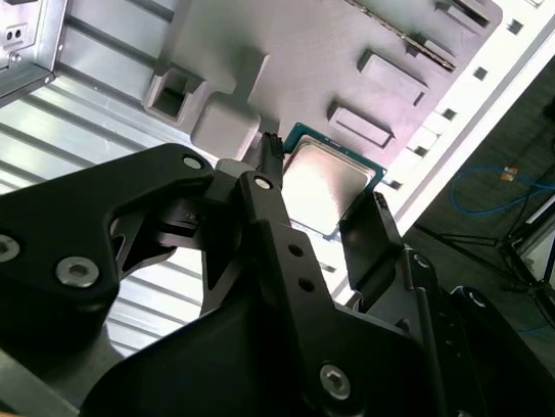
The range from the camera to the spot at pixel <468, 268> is 58.2 in.
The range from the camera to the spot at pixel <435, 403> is 2.8 in.
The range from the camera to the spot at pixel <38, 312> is 2.4 in.
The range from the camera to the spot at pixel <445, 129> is 14.0 in.
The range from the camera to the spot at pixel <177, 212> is 4.2 in.
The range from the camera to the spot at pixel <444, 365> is 3.1 in.
